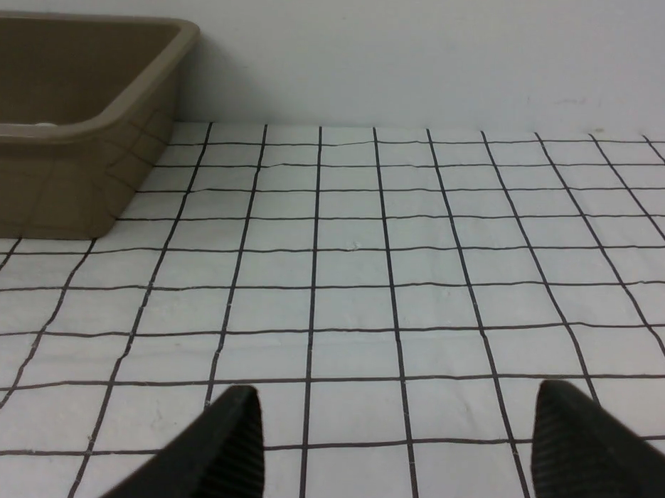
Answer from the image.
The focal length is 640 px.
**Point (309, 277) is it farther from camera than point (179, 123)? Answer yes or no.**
No.

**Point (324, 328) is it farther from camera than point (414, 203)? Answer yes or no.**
No.

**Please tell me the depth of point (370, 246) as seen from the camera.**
43.0 cm or so.

